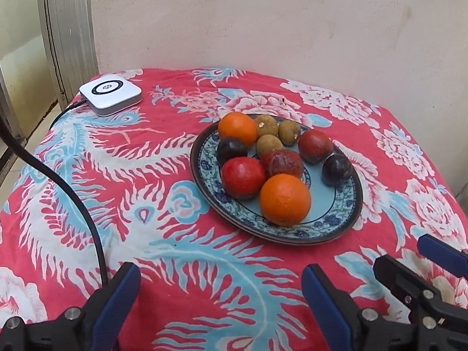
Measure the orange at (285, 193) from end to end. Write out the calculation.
Physical size: about 3.3 cm
Edges: (285, 174), (285, 226)
Size in pixels = 226 - 174 = 52 px
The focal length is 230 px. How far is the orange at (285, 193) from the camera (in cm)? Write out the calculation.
Distance from the camera = focal length * physical size / size in pixels = 230 * 3.3 / 52 = 14.6 cm
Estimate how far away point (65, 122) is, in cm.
21.7
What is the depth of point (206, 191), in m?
0.157
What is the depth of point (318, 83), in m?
0.343
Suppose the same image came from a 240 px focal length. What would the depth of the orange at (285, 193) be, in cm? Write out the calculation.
Distance from the camera = focal length * physical size / size in pixels = 240 * 3.3 / 52 = 15.2 cm
